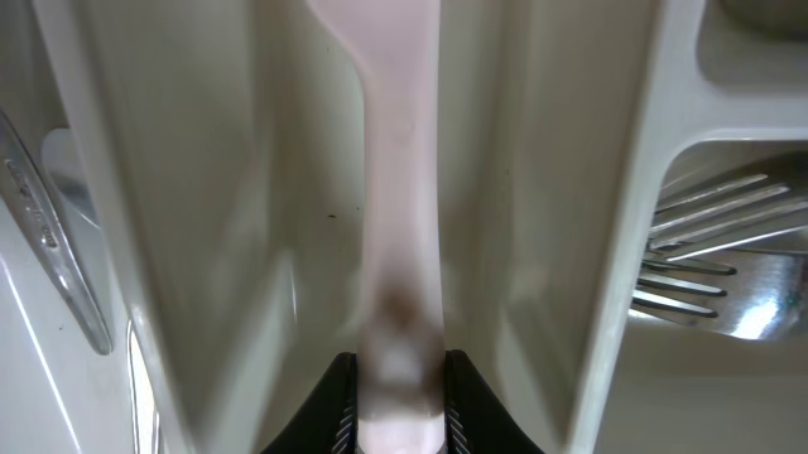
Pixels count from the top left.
how much sideways and how much vertical for the gripper to target the white plastic utensil handle @ [405, 191]
Answer: 0.1 cm right / 4.3 cm up
